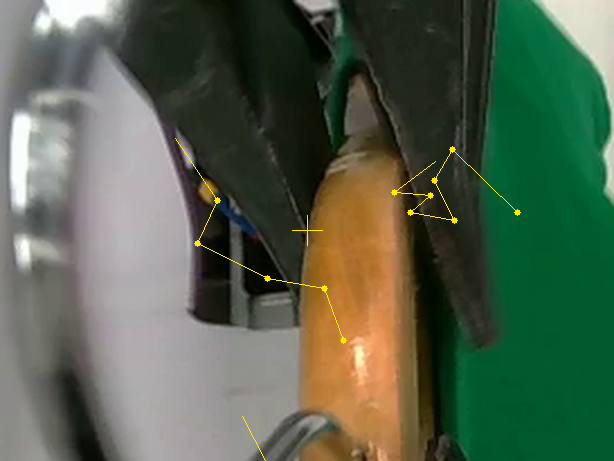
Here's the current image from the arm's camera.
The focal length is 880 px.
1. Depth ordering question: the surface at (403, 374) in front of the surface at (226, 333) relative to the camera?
yes
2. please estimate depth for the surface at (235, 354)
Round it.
57 cm
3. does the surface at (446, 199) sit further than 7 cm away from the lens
yes
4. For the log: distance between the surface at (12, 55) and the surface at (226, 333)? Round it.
29 cm
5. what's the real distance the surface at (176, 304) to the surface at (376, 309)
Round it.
50 cm
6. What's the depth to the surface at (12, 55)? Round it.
71 cm
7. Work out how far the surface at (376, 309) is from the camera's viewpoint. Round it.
10 cm
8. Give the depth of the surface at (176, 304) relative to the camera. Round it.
59 cm
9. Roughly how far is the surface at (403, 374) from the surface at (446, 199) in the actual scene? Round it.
5 cm
